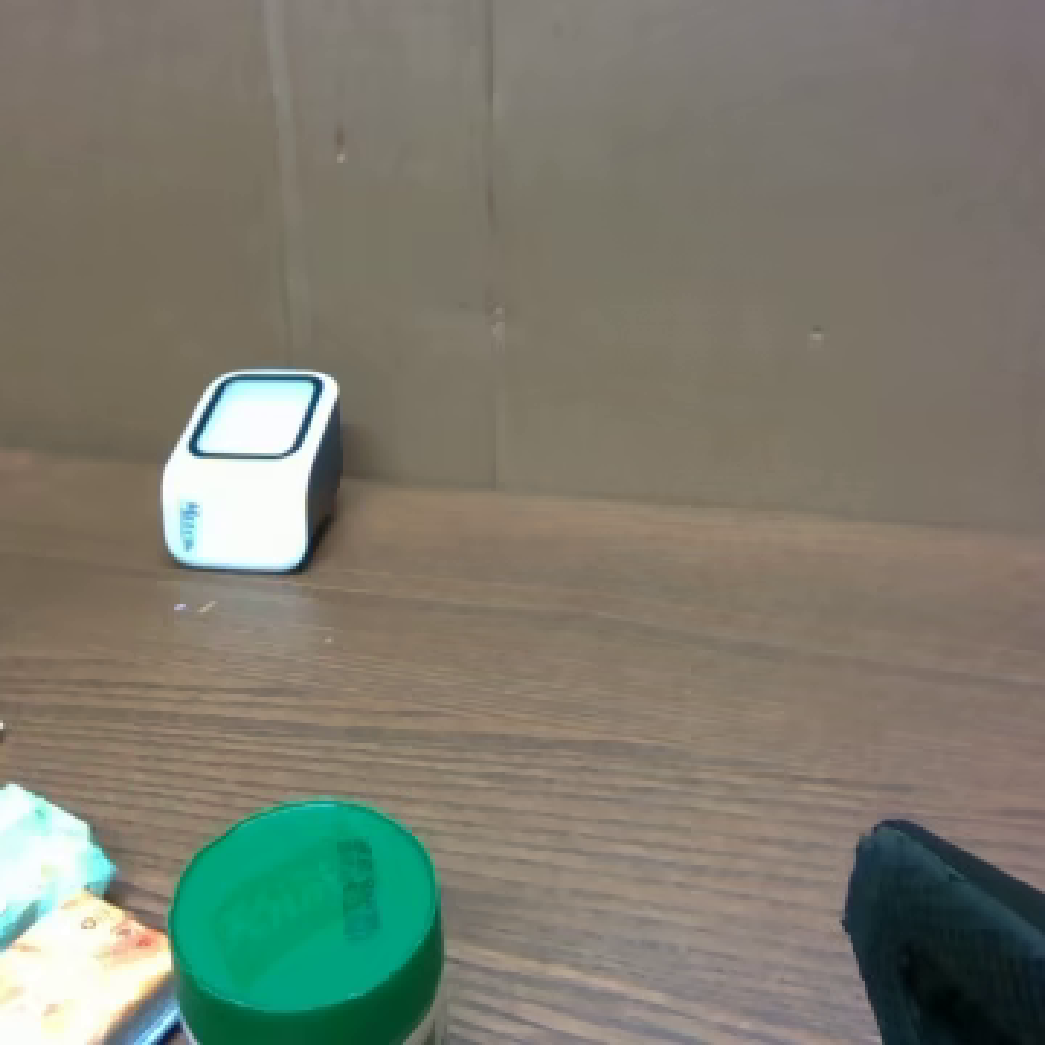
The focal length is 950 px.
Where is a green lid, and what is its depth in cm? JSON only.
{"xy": [306, 930], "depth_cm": 22.0}
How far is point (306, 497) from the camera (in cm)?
54.6
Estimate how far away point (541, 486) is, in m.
0.65
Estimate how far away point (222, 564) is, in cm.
56.1
